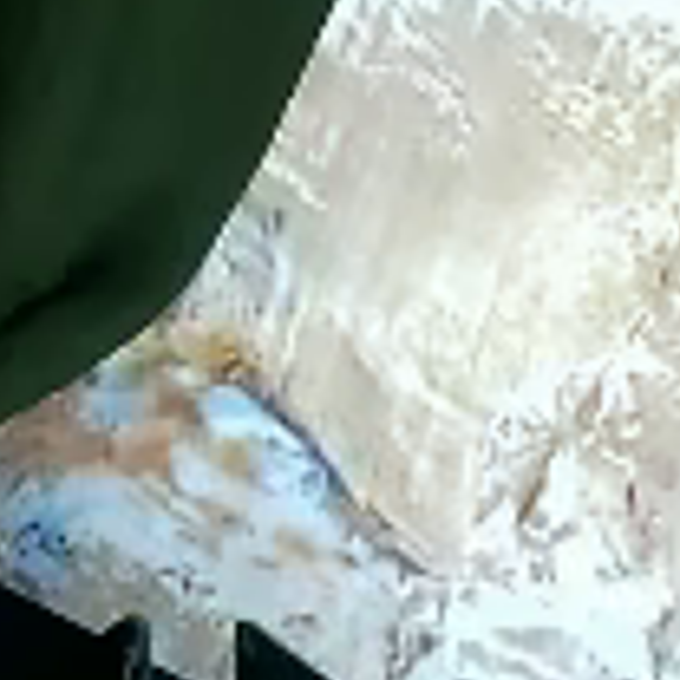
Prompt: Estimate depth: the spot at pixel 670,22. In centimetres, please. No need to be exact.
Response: About 35 centimetres.

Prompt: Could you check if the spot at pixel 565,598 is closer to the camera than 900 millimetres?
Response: Yes.

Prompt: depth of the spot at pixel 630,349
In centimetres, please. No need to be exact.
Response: About 35 centimetres.

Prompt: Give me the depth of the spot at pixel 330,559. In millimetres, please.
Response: About 373 millimetres.

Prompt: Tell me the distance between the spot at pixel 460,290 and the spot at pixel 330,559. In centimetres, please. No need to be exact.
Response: About 7 centimetres.

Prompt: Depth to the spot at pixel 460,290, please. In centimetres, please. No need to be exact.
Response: About 36 centimetres.

